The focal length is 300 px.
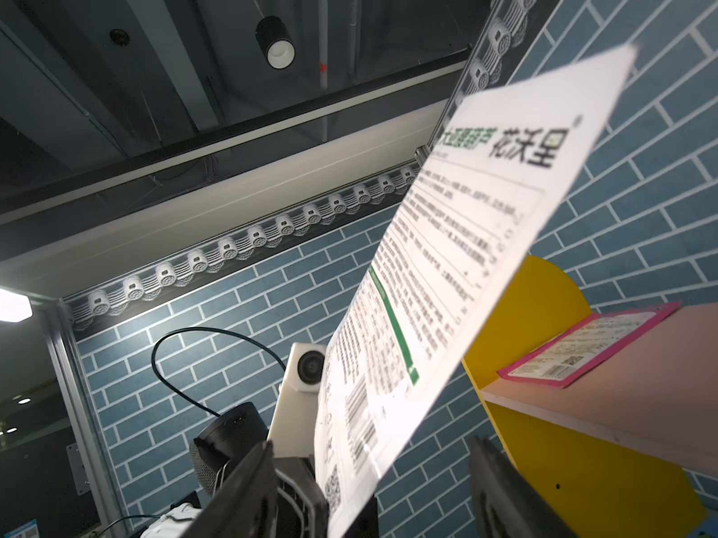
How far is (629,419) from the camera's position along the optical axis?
0.19 meters

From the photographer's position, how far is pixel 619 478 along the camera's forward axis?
36.7 centimetres

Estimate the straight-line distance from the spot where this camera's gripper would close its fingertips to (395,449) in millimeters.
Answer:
10

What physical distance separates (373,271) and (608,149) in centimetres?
51.5

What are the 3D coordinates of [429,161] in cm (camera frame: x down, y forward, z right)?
(-5.2, 16.0, 3.8)

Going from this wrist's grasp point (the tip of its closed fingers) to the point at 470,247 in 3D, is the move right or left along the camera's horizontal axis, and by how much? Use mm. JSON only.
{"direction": "right", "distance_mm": 31}

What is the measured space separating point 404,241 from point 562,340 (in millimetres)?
345

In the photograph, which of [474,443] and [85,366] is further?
[85,366]

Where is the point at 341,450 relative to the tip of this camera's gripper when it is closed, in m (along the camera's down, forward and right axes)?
(0.023, 0.041, -0.010)

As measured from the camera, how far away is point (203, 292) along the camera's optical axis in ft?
2.50

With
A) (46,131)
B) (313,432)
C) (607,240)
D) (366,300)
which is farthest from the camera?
(46,131)

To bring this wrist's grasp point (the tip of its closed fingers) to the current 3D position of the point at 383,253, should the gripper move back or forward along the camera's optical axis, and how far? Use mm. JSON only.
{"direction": "forward", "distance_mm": 83}

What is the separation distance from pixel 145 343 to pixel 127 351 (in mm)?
38

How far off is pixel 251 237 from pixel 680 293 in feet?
2.77

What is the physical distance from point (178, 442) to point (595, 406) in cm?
79.1

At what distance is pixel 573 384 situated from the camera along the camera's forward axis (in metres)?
0.27

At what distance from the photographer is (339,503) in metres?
0.12

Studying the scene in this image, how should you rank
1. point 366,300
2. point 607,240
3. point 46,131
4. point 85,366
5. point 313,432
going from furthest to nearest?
point 46,131 → point 85,366 → point 607,240 → point 313,432 → point 366,300

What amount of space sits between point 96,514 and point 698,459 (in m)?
1.07

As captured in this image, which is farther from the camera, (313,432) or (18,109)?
(18,109)

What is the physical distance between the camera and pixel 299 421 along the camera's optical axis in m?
0.22

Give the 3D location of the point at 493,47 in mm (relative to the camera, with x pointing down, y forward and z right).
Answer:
(-396, 588, 260)

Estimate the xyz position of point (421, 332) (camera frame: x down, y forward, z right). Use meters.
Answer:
(0.020, 0.103, 0.022)

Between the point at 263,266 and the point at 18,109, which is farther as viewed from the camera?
the point at 18,109

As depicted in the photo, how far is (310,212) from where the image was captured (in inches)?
32.23

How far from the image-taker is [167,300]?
74.5 cm

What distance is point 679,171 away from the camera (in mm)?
405
